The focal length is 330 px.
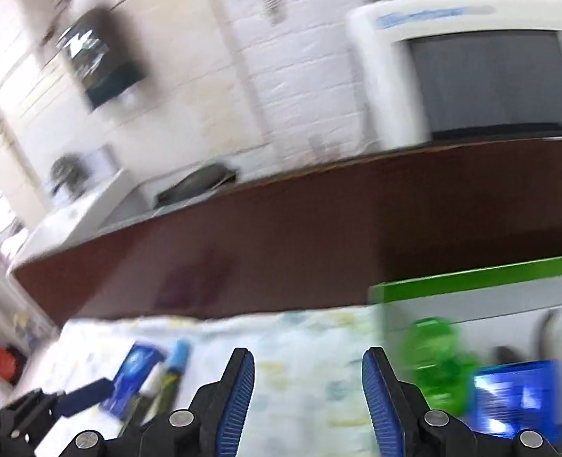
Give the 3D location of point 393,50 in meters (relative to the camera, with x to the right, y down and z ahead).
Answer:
(0.085, -0.146, 0.225)

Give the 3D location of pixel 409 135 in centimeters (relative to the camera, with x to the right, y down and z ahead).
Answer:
(10.3, -7.9, 24.8)

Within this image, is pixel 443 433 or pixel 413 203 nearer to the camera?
pixel 443 433

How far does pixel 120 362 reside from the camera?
15.73 inches

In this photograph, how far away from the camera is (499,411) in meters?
0.136

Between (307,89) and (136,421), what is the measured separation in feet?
2.347

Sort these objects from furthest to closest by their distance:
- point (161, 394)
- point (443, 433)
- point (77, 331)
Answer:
point (77, 331)
point (161, 394)
point (443, 433)

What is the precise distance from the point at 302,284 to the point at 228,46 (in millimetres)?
616

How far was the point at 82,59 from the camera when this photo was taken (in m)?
0.624

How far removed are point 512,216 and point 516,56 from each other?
140 millimetres

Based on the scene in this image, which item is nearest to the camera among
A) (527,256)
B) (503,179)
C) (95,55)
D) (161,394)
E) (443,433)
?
(443,433)

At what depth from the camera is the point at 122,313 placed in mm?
414

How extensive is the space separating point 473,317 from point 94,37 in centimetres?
89.0

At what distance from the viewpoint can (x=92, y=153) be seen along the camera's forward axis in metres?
0.865

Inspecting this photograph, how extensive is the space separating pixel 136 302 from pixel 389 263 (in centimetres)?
31.1

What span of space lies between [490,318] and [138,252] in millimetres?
365

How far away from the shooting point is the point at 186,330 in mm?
375

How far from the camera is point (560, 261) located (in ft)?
0.663

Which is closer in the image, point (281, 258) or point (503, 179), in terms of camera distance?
point (503, 179)

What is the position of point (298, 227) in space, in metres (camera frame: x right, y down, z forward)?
(0.014, -0.001, 0.271)

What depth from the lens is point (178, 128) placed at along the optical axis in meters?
0.812

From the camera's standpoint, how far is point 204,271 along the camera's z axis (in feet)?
1.068

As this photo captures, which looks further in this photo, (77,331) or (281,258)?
(77,331)
